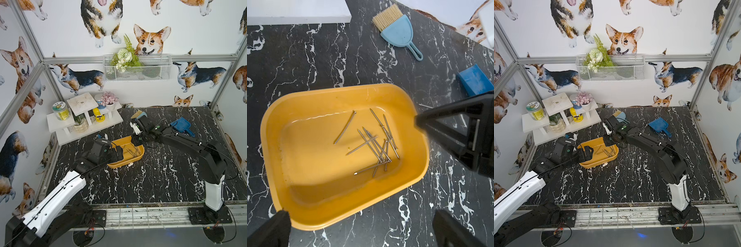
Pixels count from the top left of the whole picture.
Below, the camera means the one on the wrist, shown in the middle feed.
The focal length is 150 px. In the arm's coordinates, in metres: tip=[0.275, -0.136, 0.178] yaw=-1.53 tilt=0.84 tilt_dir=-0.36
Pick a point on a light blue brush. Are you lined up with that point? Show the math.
Light blue brush: at (396, 30)
Going straight down, the gripper lands at: (321, 195)
Offset right in the picture ≈ 0.166 m
Offset up in the picture ≈ 0.375 m
Picture right, in the arm's axes = (cos(yaw), sin(yaw)) = (cos(-1.53), sin(-1.53)) = (0.041, -0.999)
Picture up, in the arm's axes = (-sin(yaw), cos(yaw)) = (0.999, 0.041)
Move = offset right × picture right + offset up × picture up = 0.166 × (0.041, -0.999) + 0.375 × (0.999, 0.041) = (0.381, -0.150) m
Target = tip + move = (0.275, -0.136) + (0.381, -0.150) = (0.656, -0.286) m
Length of the move = √(0.381² + (-0.150)²) = 0.409 m
Lined up (within 0.02 m)? 0.409 ≥ 0.02, so no
